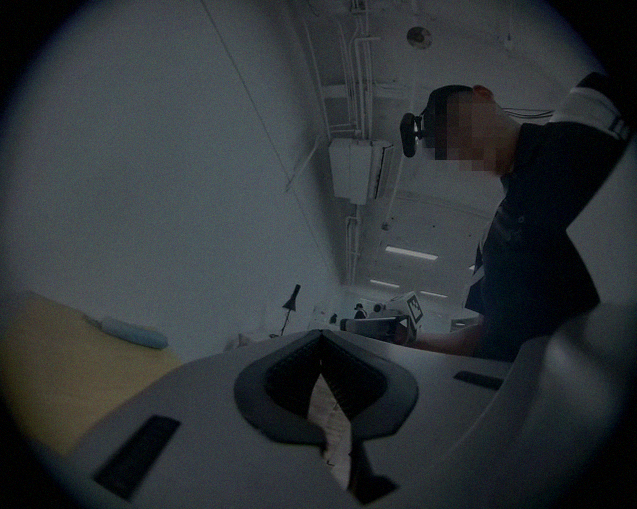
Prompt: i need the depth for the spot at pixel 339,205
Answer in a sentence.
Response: From where the picture was taken, the spot at pixel 339,205 is about 3.24 m away.

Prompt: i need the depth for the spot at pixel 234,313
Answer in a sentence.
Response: From the look of it, the spot at pixel 234,313 is 1.02 m from the camera.

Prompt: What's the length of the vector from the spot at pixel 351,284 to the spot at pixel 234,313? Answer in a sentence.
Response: Measured point to point, the spot at pixel 351,284 and the spot at pixel 234,313 are 6.14 m apart.

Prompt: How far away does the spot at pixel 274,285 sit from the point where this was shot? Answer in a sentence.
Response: The distance from the camera to the spot at pixel 274,285 is 1.53 m.

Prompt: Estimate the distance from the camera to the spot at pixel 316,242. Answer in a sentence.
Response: The spot at pixel 316,242 appears at a camera distance of 2.51 m.

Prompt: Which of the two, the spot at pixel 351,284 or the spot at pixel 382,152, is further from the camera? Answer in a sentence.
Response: Out of the spot at pixel 351,284 and the spot at pixel 382,152, the one further from the camera is the spot at pixel 351,284.

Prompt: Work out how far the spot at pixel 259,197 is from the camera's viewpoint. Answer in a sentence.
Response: From the lens, the spot at pixel 259,197 is about 1.06 m away.

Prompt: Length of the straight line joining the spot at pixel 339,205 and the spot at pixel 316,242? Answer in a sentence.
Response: Taking depth into account, the spot at pixel 339,205 and the spot at pixel 316,242 are 1.26 m apart.

